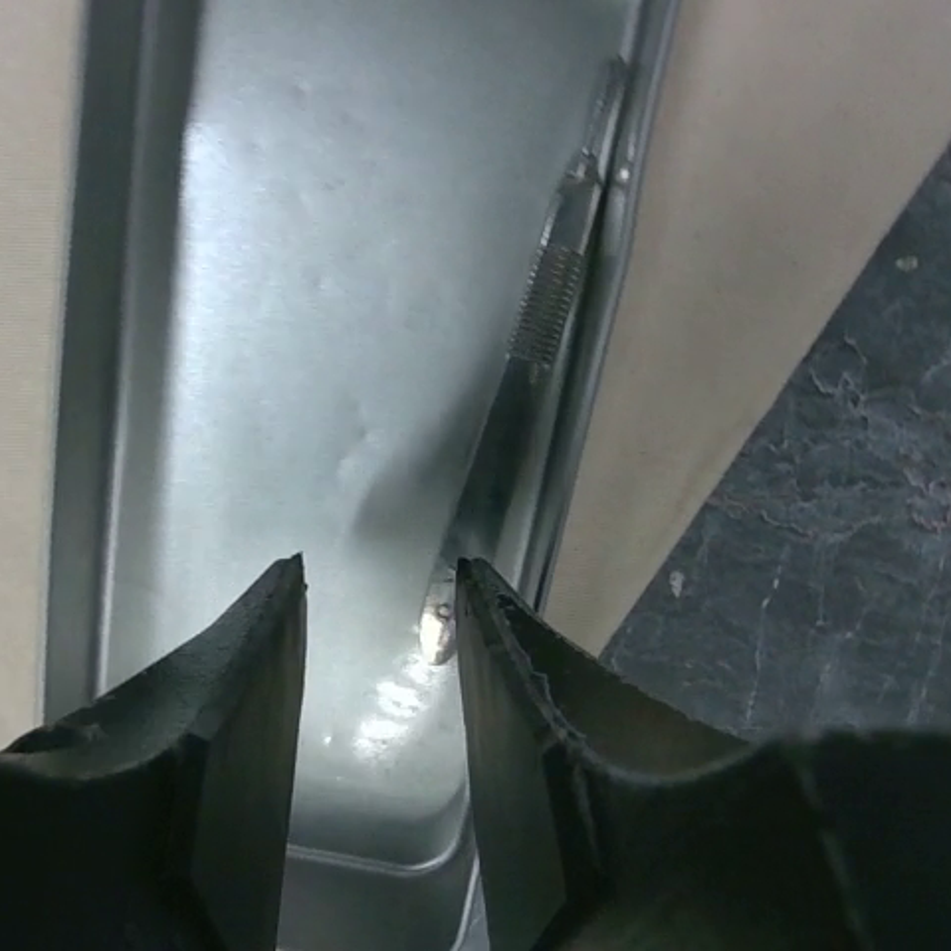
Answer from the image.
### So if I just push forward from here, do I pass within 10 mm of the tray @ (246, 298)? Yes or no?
No.

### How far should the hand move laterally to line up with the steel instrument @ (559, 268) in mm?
33 mm to the right.

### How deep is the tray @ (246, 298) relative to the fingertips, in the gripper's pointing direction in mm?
49 mm.

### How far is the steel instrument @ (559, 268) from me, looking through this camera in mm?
159 mm.

